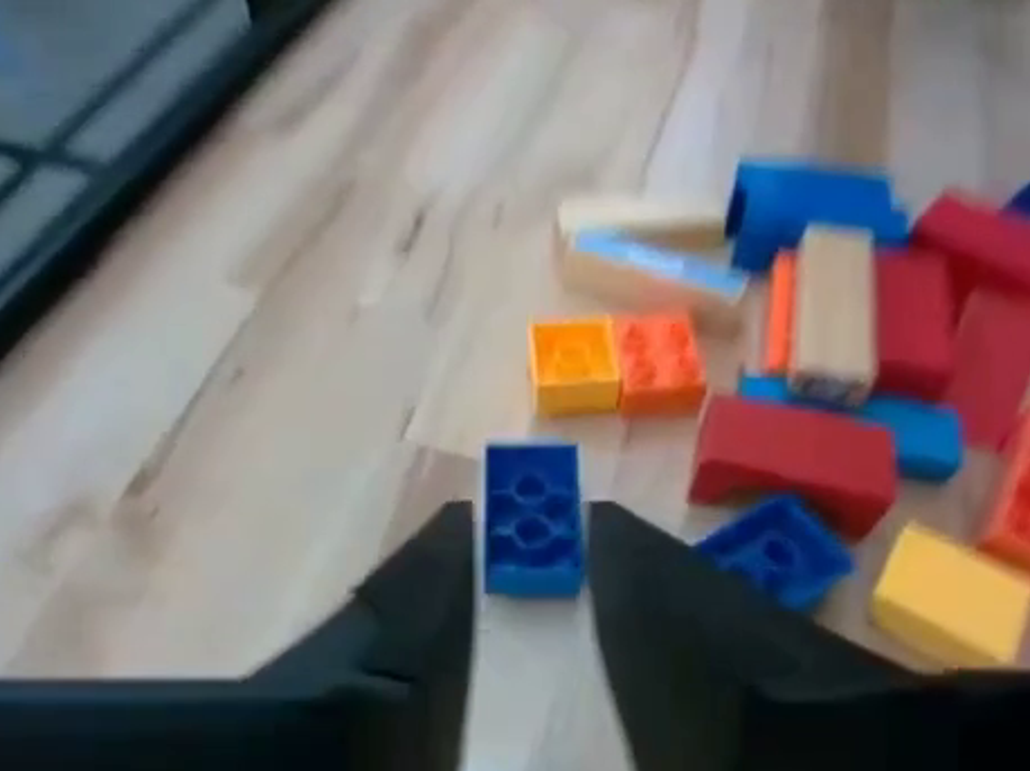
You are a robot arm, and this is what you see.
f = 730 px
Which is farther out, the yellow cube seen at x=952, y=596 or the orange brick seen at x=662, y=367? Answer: the orange brick
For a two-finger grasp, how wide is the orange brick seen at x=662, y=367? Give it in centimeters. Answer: 3.0 centimeters
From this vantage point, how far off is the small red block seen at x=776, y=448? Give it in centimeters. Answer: 24.1 centimeters
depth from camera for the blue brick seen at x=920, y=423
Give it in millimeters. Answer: 259 millimeters
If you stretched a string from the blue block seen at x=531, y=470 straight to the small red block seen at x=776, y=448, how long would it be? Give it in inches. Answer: 3.2 inches
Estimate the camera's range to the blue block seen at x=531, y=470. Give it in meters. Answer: 0.252 meters
